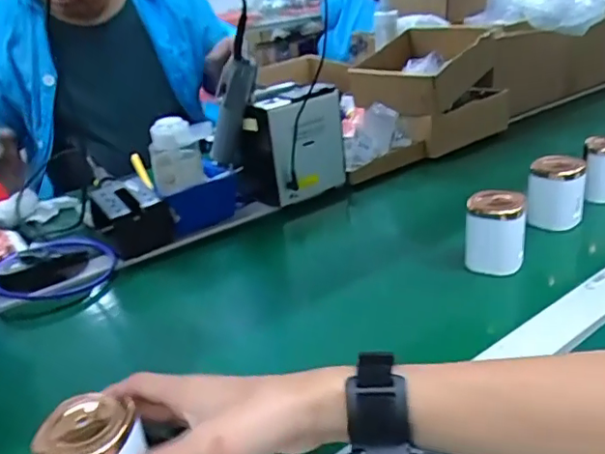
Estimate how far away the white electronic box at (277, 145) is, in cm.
80.3
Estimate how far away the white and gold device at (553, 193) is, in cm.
62.9
